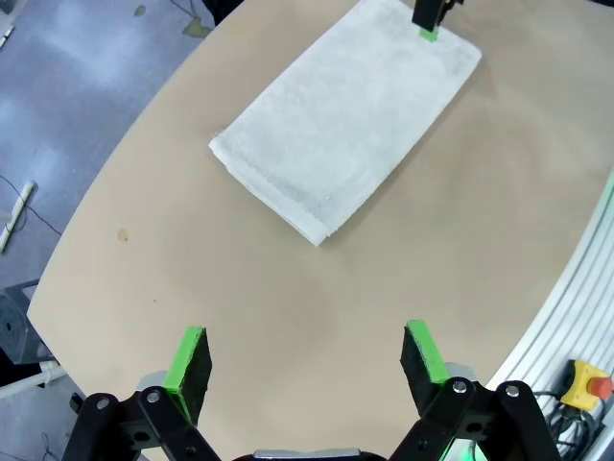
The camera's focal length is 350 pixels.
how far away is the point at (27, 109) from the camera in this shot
Around 60.5 in

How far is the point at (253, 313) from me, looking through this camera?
Around 16.3 in

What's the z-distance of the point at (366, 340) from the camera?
Around 15.6 in

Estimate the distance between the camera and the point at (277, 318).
Around 16.1 in

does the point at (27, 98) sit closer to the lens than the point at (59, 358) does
No

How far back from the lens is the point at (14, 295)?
Around 41.1 in

